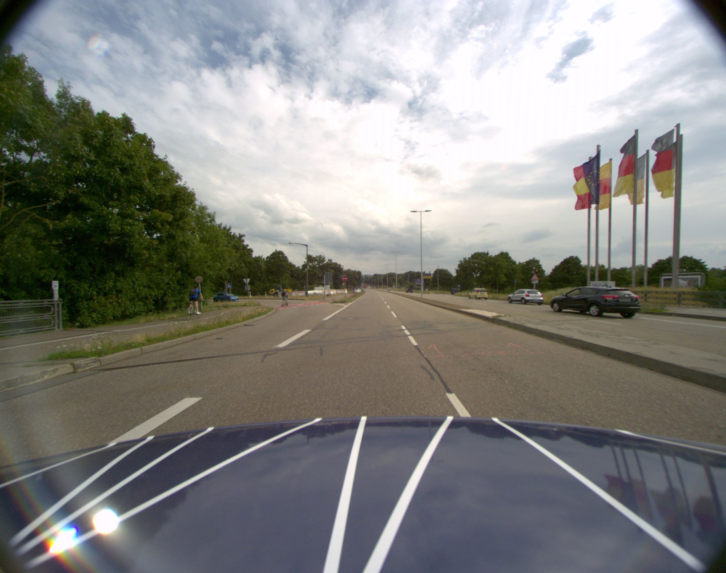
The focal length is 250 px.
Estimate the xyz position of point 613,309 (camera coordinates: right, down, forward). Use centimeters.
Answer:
(1179, 98, 1206)

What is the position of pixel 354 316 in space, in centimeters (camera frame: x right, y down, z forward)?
(-59, 160, 1534)

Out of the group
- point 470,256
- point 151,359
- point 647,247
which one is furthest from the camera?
point 470,256

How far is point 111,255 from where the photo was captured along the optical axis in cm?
1047

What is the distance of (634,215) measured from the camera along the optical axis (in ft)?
98.3

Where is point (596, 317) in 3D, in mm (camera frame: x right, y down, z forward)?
(10901, 1300, 11987)

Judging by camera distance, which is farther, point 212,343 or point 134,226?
point 134,226

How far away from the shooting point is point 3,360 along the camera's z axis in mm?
5600

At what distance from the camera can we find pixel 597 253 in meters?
33.4

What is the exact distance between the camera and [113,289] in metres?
10.8

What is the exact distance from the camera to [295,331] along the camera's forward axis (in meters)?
10.3

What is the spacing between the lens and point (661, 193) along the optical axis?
30.6m

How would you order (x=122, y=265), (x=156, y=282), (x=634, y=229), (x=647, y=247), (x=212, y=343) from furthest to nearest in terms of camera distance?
(x=647, y=247) > (x=634, y=229) > (x=156, y=282) > (x=122, y=265) > (x=212, y=343)

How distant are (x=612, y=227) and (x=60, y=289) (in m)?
55.0

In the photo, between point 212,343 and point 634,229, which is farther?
point 634,229

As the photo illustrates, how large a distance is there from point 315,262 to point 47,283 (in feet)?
213

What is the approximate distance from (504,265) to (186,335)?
77.0 meters

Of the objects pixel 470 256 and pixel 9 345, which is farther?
pixel 470 256

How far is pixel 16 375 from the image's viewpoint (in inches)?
183

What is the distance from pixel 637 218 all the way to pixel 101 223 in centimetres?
4652

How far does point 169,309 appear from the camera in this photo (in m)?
15.2

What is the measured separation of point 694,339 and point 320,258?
70702 millimetres

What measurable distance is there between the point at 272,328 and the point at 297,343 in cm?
401
